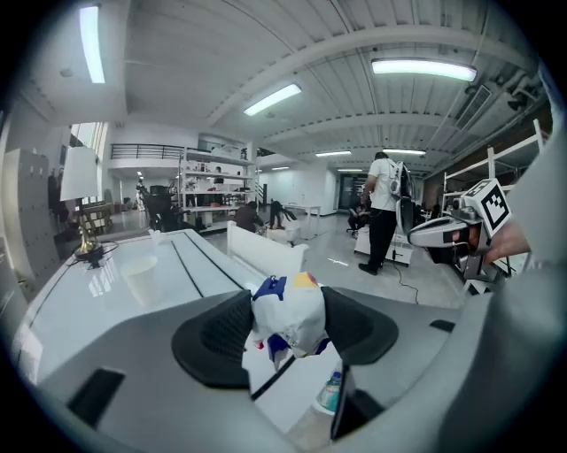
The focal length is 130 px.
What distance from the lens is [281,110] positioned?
2.428 meters

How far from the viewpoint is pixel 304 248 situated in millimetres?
294

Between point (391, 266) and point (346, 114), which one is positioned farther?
point (346, 114)

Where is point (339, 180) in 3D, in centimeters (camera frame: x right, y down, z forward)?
(241.1, -196.5, 549.7)

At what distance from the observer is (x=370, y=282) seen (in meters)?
1.440

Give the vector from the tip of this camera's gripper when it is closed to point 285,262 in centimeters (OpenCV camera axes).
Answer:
(-0.7, 4.0, 21.1)

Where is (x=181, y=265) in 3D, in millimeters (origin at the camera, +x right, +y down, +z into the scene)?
(-285, 114, 304)

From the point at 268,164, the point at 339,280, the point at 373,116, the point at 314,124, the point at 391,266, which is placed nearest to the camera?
the point at 339,280

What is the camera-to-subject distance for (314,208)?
3.018 metres

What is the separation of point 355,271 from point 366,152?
4684 millimetres

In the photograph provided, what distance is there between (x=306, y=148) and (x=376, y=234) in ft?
14.687

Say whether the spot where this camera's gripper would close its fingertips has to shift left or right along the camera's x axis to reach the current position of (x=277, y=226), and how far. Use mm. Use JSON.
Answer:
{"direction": "left", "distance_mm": 144}

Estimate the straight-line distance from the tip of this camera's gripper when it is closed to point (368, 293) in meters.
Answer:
1.632

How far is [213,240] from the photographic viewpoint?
2.630 m

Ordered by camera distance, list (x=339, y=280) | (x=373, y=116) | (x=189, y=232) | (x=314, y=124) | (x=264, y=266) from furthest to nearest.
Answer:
(x=314, y=124), (x=373, y=116), (x=339, y=280), (x=189, y=232), (x=264, y=266)

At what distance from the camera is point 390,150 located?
2927mm

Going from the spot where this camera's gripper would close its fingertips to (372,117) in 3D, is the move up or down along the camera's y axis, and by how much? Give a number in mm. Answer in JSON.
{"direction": "up", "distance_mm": 2379}

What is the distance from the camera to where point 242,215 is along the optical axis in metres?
2.395

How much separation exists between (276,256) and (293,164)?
575.7 centimetres

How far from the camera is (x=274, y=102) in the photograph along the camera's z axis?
1.712 metres

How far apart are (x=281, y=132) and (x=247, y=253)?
4249 mm

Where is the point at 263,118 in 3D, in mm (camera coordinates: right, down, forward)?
(-535, -2645, 2775)

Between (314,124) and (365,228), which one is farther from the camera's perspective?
(314,124)

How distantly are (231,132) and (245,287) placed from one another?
4.253 meters

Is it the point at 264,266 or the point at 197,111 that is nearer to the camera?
the point at 264,266

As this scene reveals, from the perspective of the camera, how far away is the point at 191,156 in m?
2.384

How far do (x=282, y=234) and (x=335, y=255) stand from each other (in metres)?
1.024
